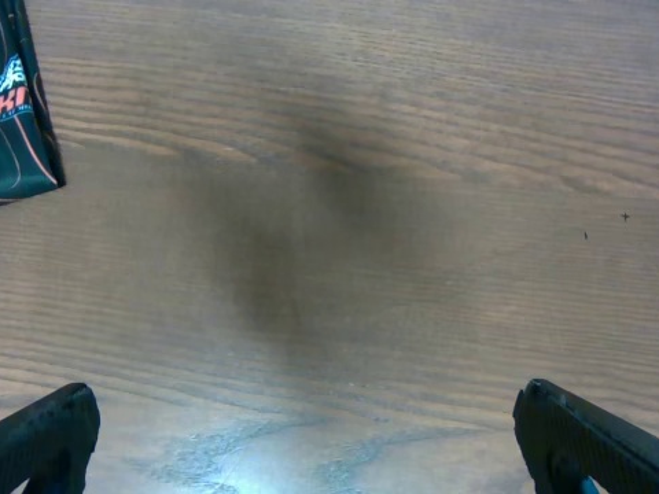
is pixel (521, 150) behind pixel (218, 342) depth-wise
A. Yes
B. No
A.
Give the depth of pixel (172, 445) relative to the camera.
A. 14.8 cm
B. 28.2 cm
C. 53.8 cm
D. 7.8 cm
B.
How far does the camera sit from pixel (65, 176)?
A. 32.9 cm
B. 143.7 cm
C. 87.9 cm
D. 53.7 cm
A.
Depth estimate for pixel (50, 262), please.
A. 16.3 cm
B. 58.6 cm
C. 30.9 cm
C.
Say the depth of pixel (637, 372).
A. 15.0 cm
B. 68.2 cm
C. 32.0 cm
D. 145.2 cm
C.
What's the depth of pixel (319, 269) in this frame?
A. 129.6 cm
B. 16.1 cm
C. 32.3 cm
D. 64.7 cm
C.
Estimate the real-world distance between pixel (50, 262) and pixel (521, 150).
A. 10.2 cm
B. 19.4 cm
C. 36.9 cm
C.
